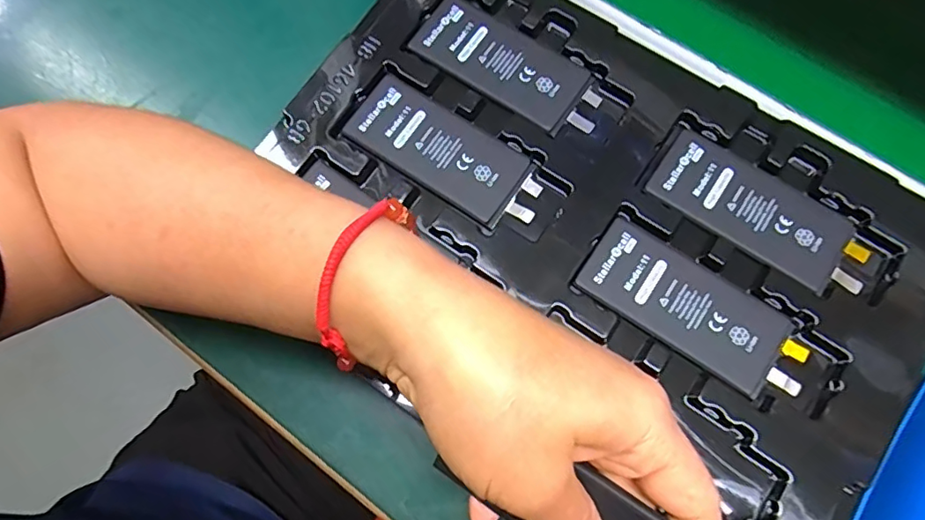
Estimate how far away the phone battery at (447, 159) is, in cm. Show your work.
Opposite edges: (363, 102), (513, 197)
Real span ≈ 9.4 cm
Apparent span = sqrt((513 - 363)^2 + (197 - 102)^2) = 178 px
Focal length ≈ 550 px
Depth = focal length * real span / apparent span = 550 * 9.4 / 178 = 29.0 cm
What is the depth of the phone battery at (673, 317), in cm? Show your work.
Opposite edges: (595, 247), (775, 361)
Real span ≈ 10.3 cm
Apparent span = sqrt((775 - 595)^2 + (361 - 247)^2) = 213 px
Depth = focal length * real span / apparent span = 550 * 10.3 / 213 = 26.6 cm
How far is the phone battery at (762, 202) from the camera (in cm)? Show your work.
Opposite edges: (662, 158), (840, 260)
Real span ≈ 10.3 cm
Apparent span = sqrt((840 - 662)^2 + (260 - 158)^2) = 205 px
Depth = focal length * real span / apparent span = 550 * 10.3 / 205 = 27.6 cm
